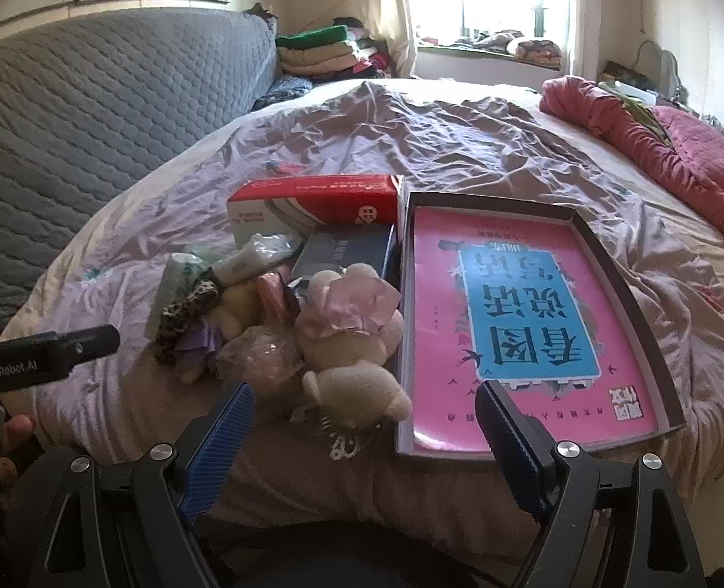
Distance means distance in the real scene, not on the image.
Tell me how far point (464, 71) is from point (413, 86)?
1621 mm

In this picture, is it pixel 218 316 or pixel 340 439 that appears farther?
pixel 218 316

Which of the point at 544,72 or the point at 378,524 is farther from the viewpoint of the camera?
the point at 544,72

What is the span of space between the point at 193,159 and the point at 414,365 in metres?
0.75

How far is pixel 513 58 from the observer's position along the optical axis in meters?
2.08

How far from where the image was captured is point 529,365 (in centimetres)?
22.0

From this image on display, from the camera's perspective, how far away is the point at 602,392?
0.19 m

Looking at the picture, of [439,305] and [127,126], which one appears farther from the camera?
[127,126]

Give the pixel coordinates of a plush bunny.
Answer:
(353, 342)

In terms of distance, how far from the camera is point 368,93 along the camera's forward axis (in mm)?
699

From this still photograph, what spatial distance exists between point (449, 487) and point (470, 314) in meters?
0.14

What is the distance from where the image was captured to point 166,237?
39.9 cm

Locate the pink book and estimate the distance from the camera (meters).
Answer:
(525, 326), 0.247 meters

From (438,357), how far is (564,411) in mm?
107

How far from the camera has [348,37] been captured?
1474 millimetres

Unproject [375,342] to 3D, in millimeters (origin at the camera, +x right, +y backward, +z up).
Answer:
(8, -186, -28)

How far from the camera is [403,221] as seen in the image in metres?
0.29

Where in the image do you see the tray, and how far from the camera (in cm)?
[629, 301], 22.7 cm

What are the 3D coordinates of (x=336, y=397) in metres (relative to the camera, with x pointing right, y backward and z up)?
(-0.014, -0.165, -0.055)

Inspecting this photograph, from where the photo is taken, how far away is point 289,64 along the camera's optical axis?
1.51 meters
